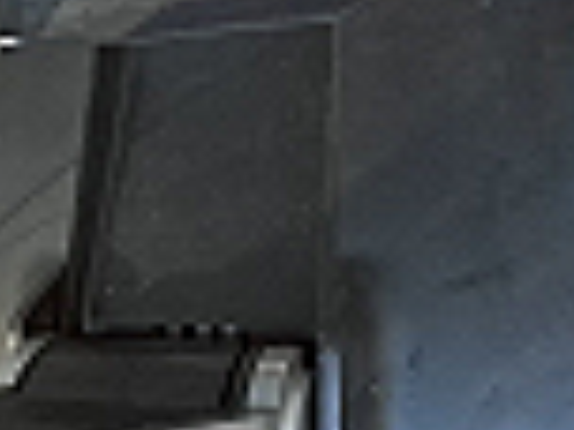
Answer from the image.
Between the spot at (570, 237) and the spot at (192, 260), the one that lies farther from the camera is the spot at (192, 260).
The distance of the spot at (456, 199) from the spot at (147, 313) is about 8.6 inches.
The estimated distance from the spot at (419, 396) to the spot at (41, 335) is 9.2 inches.
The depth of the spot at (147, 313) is 18.0 inches.
